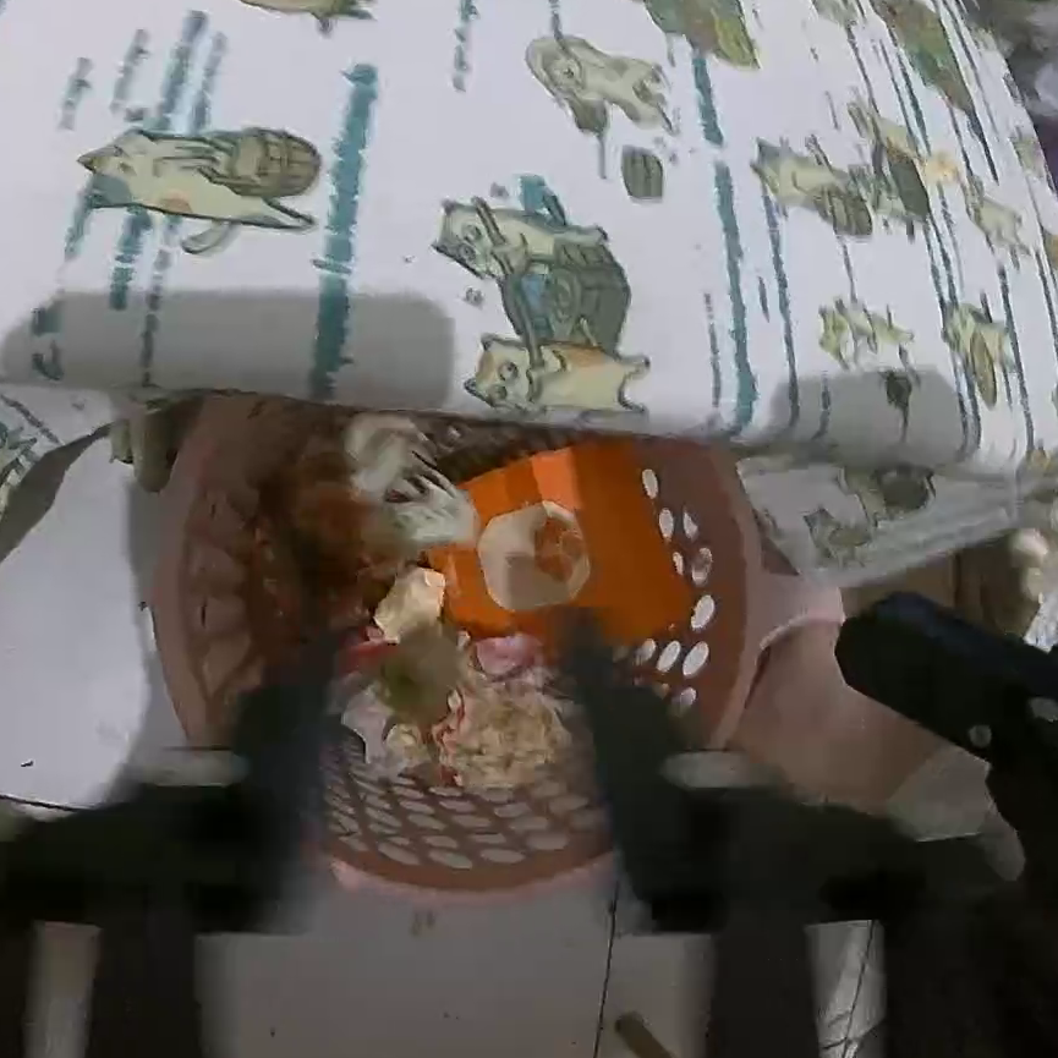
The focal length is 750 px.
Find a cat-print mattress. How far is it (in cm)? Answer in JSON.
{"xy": [262, 42], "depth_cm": 16.6}
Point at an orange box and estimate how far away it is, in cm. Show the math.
Pixel: (568, 533)
Edges: (446, 587), (656, 528)
Span in the image = √((656 - 446)² + (587 - 528)²) = 218 px
True span ≈ 10.2 cm
Depth = focal length × true span / span in the image = 750 × 10.2 / 218 = 35.1 cm
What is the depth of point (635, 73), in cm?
20.3
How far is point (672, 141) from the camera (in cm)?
19.9
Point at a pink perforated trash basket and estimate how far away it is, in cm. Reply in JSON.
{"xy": [418, 837], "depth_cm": 27.9}
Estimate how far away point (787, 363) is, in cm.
19.2
